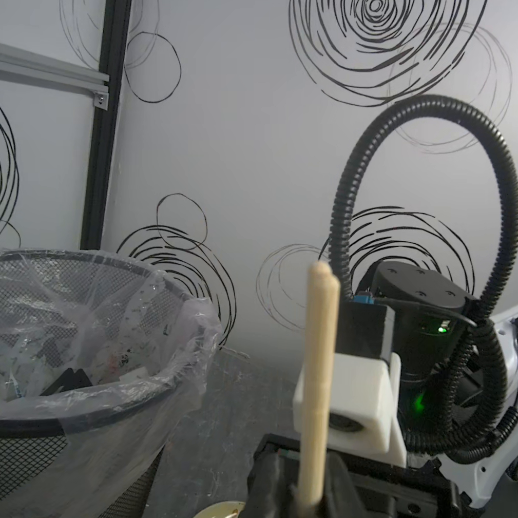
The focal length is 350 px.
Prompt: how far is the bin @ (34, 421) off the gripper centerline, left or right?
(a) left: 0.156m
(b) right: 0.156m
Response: (a) left: 0.156m

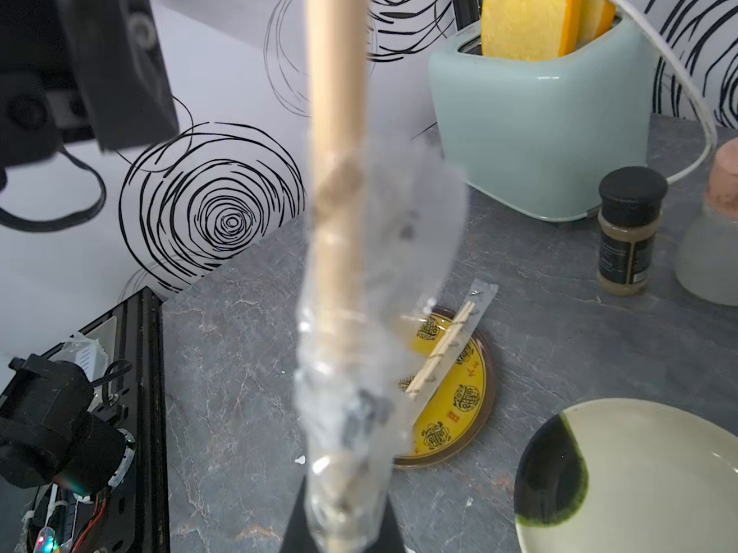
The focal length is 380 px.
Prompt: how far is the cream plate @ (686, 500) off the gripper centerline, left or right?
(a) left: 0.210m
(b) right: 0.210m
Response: (b) right: 0.210m

